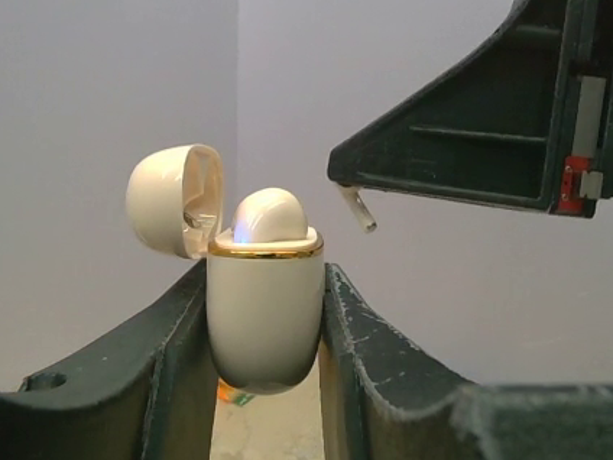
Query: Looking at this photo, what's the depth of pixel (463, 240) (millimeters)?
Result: 775 mm.
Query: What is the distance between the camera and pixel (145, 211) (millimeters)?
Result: 106 mm.
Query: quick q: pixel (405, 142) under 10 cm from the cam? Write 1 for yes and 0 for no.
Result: 0
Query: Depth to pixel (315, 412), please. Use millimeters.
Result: 728 mm.
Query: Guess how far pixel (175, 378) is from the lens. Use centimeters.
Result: 8.5 cm.
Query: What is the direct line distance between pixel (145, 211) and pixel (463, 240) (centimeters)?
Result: 71.2 cm.
